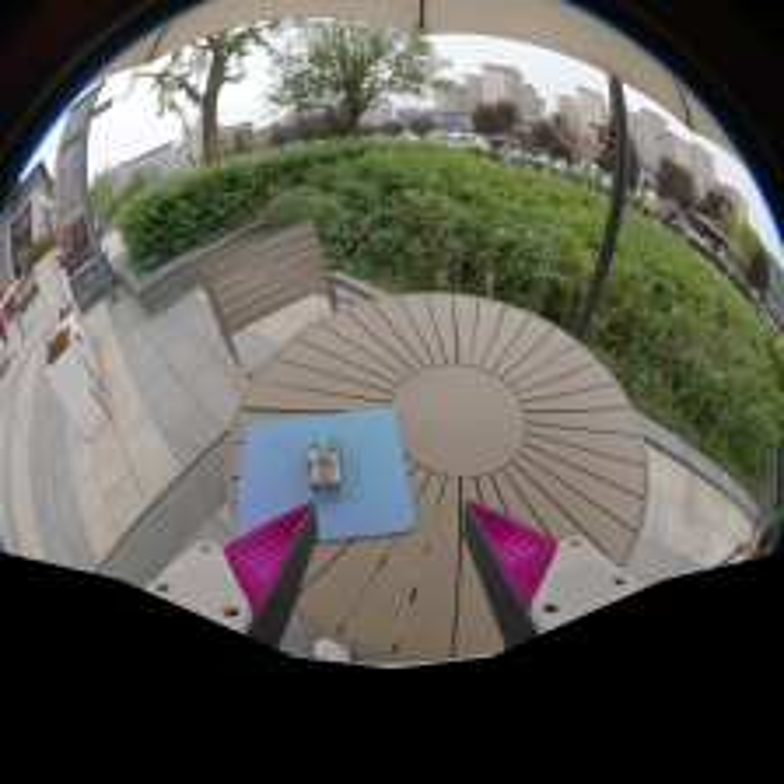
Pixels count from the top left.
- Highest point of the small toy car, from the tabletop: 3 cm
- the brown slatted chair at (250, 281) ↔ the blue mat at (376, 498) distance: 92 cm
